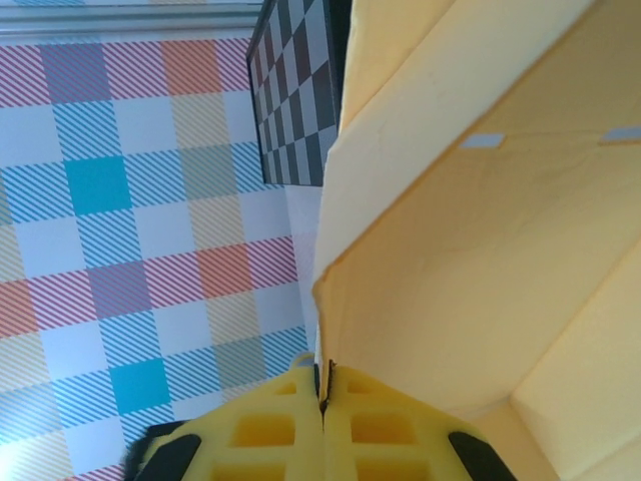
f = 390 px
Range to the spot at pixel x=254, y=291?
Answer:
718 mm.
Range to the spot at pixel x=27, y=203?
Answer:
607 mm.
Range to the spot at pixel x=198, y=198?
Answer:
676 mm.
